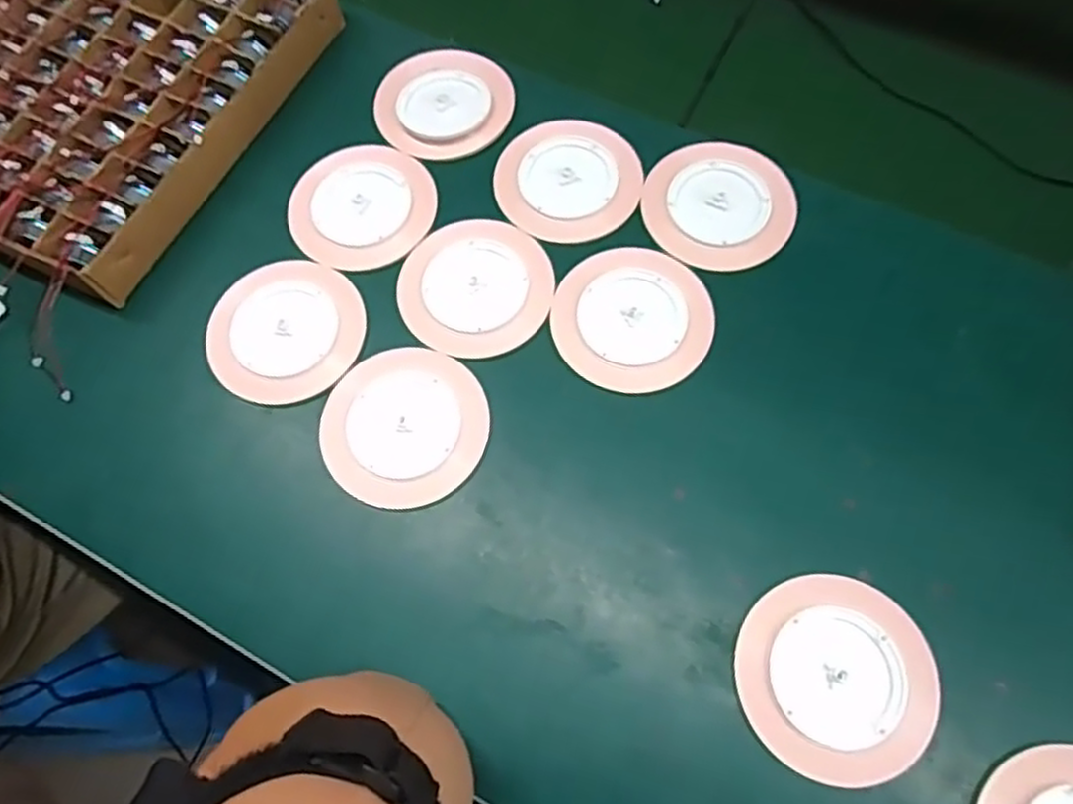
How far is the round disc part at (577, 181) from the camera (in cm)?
49.1
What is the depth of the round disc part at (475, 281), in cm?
46.4
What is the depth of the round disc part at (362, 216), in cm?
49.1
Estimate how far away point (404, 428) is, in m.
0.43
